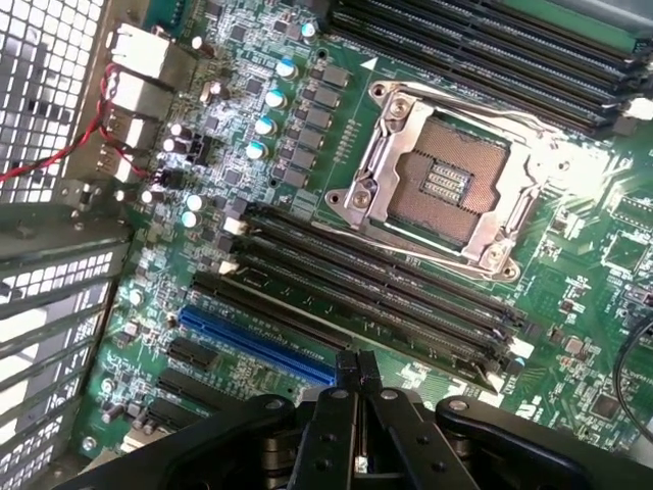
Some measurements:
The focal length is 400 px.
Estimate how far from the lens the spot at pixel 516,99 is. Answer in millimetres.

181 millimeters.

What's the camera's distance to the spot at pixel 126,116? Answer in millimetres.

193 millimeters.

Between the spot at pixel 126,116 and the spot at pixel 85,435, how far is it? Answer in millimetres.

190 millimeters.

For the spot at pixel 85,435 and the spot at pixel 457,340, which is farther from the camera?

The spot at pixel 85,435.

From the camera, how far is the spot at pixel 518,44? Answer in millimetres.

179 millimeters.

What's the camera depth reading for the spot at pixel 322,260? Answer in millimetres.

202 millimeters.

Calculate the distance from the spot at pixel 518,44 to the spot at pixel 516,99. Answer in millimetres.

24 millimeters.

